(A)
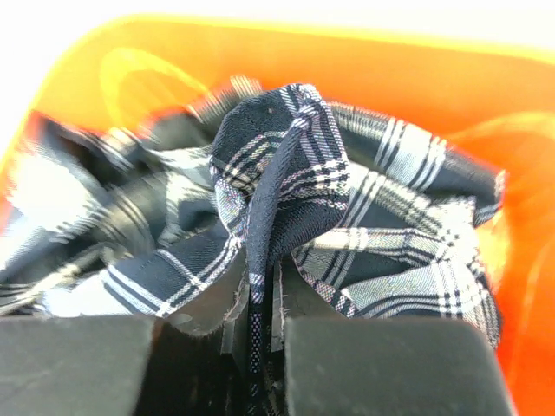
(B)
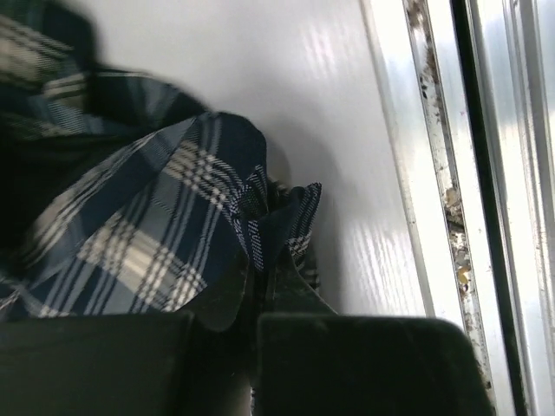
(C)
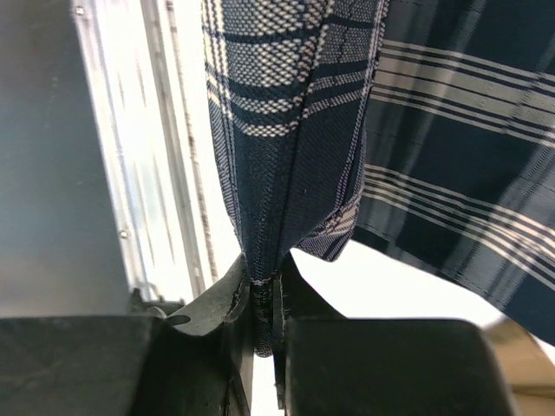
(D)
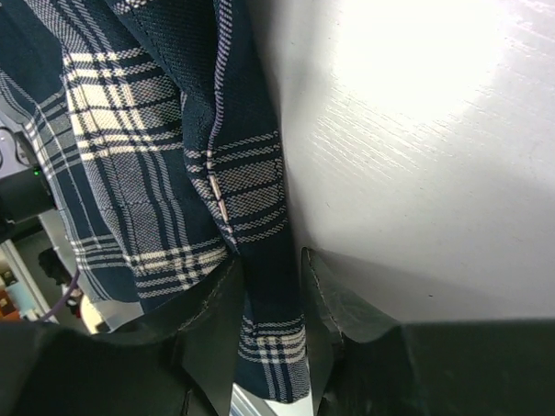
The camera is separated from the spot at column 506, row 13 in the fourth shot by 6.4 centimeters.
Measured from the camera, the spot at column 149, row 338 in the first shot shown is 3.3 centimeters away.
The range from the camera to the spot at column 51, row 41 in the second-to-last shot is 38.6 centimeters.
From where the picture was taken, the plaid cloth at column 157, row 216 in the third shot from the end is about 17.1 centimeters away.
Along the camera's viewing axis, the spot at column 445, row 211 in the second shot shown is 17.1 centimeters out.
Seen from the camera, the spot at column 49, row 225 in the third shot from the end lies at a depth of 19.4 centimeters.
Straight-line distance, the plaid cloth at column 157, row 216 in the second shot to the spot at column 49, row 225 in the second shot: 7.5 centimeters.
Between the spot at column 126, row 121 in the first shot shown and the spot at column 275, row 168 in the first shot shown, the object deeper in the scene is the spot at column 126, row 121 in the first shot shown.
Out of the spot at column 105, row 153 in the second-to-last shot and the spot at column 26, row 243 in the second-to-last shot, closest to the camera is the spot at column 105, row 153 in the second-to-last shot.
